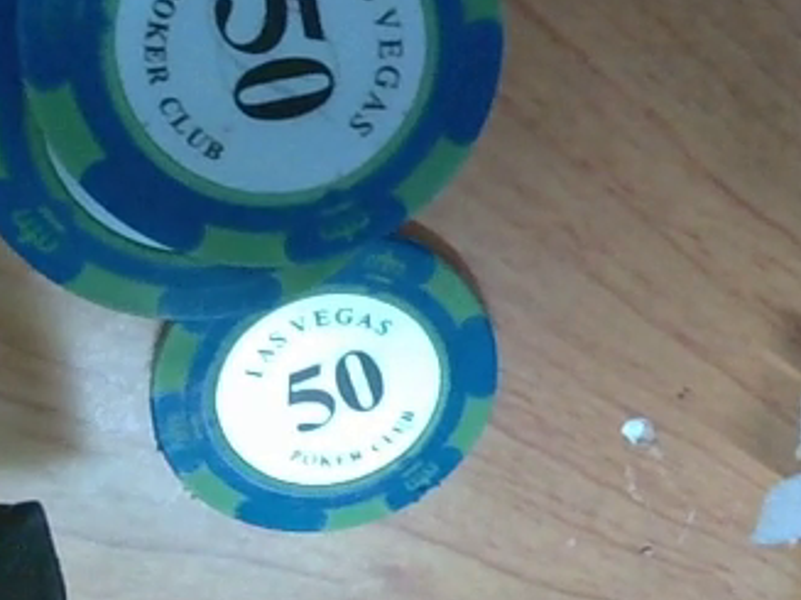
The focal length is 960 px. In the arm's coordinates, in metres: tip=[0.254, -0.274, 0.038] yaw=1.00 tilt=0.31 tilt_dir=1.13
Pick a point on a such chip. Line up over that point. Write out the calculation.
Such chip: at (312, 412)
Spot straight below the gripper: (418, 437)
Error right in the image ≈ -0.012 m
Error up in the image ≈ 0.005 m
Image right, in the arm's axes = (cos(yaw), sin(yaw)) = (cos(1.00), sin(1.00)) = (0.540, 0.841)
Image up, in the arm's axes = (-sin(yaw), cos(yaw)) = (-0.841, 0.540)
Move = error right * image right + error up * image up = -0.012 * (0.540, 0.841) + 0.005 * (-0.841, 0.540) = (-0.011, -0.007) m
New position = tip + move = (0.254, -0.274) + (-0.011, -0.007) = (0.243, -0.281) m
Length of the move = sqrt((-0.011)^2 + (-0.007)^2) = 0.013 m
Lined up already (within 0.02 m)? 0.013 < 0.02, so yes
